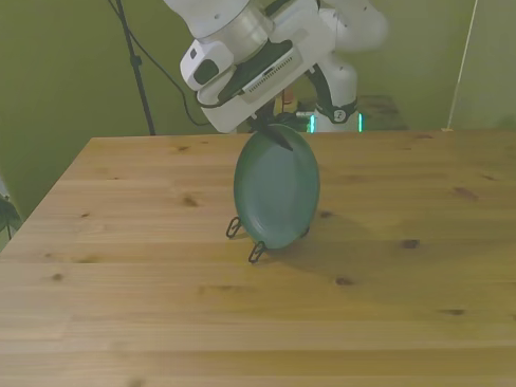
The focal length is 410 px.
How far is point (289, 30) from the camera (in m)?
0.51
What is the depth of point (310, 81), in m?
0.57
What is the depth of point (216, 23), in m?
0.45
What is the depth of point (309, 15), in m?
0.51
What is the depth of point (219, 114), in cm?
54.2
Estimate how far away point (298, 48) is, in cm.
52.6
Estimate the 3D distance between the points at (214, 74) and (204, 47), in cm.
3.3
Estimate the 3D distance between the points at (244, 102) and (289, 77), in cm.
6.7
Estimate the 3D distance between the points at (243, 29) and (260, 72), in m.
0.07
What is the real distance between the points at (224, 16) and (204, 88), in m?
0.09
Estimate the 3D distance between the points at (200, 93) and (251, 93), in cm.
6.8
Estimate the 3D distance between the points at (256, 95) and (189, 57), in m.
0.10
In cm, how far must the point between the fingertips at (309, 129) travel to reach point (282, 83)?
10.4
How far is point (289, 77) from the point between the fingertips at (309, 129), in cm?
10.6
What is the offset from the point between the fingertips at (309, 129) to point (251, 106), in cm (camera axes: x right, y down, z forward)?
-8.4, -2.5, -7.4
